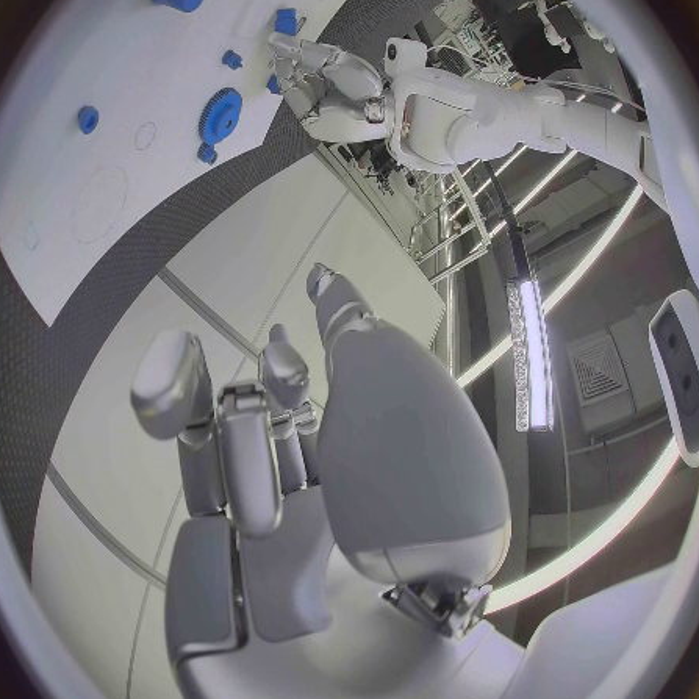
Could you estimate how far pixel (x=169, y=269) is from the camera in mm?
712 millimetres

Taking pixel (x=230, y=307) as the closer one, how much farther is pixel (x=282, y=297) in mm?
171 millimetres

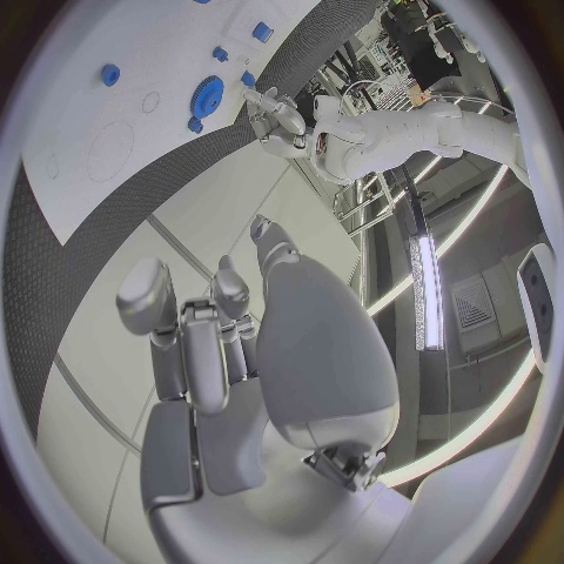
Could you estimate how far pixel (x=196, y=274) is from the camera in mm?
913 millimetres

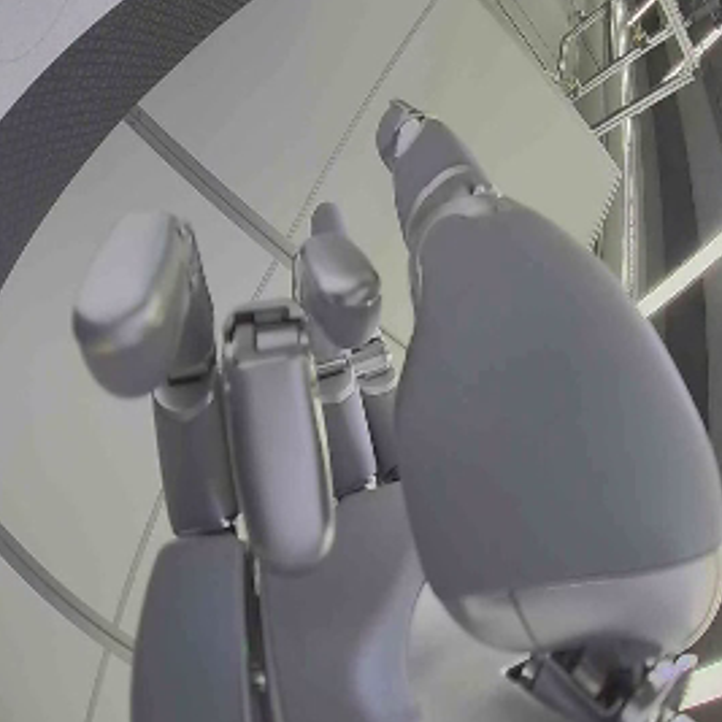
Could you estimate how far pixel (x=144, y=41) is from the camera in mm?
247 millimetres

